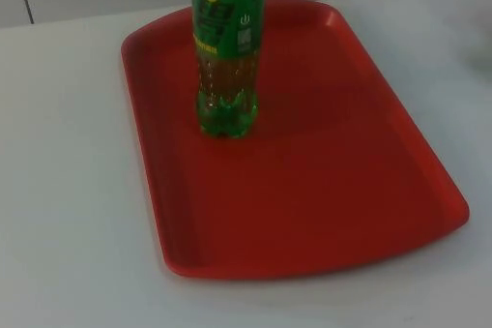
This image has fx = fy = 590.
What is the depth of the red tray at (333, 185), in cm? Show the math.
Physical size ≈ 25.6 cm
Opposite edges: (145, 163), (404, 110)
Size in the image = √((404 − 145)² + (163 − 110)²) = 264 px
Depth = focal length × physical size ÷ size in the image = 590 × 25.6 ÷ 264 = 57.2 cm
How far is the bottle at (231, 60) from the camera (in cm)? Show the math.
Physical size ≈ 5.2 cm
Opposite edges: (197, 60), (257, 60)
Size in the image = 257 − 197 = 60 px
Depth = focal length × physical size ÷ size in the image = 590 × 5.2 ÷ 60 = 51.1 cm
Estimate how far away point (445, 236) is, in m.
0.49
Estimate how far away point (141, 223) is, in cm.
51.3
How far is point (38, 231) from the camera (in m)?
0.51
